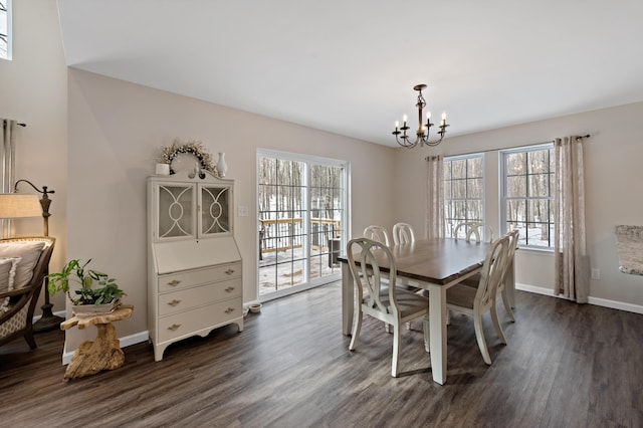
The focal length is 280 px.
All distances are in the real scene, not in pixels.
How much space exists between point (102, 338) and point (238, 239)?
1527 millimetres

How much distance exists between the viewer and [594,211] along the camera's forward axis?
358 centimetres

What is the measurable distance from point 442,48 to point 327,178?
8.71 ft

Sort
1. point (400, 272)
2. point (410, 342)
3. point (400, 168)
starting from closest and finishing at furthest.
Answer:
point (400, 272), point (410, 342), point (400, 168)

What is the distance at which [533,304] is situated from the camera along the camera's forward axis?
3.56m

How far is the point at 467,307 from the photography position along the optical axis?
237 cm

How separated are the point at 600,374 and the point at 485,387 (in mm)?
939

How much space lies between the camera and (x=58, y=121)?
330 centimetres

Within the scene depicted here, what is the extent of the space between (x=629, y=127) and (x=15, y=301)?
6.55 m

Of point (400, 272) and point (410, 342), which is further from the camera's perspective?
point (410, 342)

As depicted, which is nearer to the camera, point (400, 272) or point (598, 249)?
point (400, 272)

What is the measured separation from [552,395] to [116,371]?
3.19m

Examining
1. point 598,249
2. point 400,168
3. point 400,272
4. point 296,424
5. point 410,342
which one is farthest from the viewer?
point 400,168

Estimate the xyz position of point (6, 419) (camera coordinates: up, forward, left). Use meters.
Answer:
(-1.25, 1.72, 1.92)

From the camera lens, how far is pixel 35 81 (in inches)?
126

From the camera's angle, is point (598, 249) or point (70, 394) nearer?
point (70, 394)

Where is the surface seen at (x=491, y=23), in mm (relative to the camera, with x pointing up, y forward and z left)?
(1226, 1823, -1097)

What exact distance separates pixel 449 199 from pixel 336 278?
245 centimetres

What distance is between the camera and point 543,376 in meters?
2.11

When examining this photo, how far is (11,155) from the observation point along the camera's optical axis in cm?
297

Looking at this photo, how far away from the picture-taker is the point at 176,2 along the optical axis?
1.63 meters

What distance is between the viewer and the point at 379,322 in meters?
3.09

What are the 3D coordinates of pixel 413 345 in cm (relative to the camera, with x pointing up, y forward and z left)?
(-120, 260, -84)
